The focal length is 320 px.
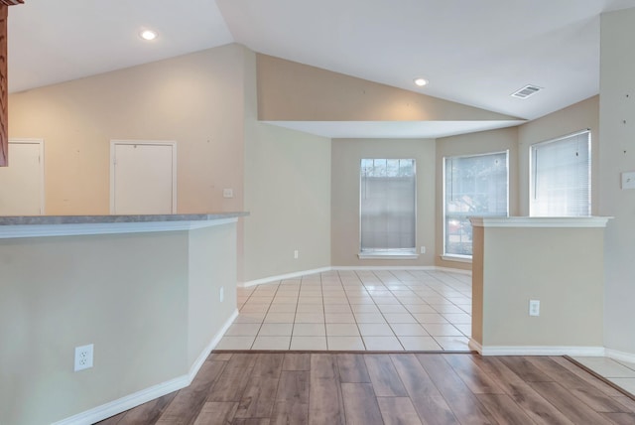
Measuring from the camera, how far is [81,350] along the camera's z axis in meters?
1.60

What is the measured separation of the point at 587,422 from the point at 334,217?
420 centimetres

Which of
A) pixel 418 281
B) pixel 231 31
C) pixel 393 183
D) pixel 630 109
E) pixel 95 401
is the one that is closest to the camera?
pixel 95 401

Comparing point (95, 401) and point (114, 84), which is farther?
point (114, 84)

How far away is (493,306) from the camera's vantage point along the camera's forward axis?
94.6 inches

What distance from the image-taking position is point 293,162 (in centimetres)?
504

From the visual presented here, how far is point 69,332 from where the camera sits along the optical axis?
1.57 metres

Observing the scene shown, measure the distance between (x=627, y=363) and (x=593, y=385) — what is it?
56 centimetres

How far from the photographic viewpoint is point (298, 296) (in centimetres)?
399

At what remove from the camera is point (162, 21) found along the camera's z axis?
3521mm

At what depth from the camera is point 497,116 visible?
4.47m

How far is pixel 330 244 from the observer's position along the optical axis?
221 inches

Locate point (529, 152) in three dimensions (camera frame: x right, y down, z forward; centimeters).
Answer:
(299, -85, 456)

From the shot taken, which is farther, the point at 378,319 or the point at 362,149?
the point at 362,149

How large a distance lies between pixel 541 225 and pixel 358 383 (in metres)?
1.74

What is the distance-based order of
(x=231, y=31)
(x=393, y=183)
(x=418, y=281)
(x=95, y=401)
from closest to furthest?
(x=95, y=401) < (x=231, y=31) < (x=418, y=281) < (x=393, y=183)

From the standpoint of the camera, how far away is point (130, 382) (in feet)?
5.81

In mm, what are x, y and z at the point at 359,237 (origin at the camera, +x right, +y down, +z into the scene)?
(731, 439, 5598)

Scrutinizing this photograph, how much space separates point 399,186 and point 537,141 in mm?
2053

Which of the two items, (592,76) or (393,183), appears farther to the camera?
(393,183)

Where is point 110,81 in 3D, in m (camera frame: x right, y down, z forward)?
(-2.70, -1.70, 4.21)

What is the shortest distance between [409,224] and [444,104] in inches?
81.4

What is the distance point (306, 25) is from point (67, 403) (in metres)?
3.62
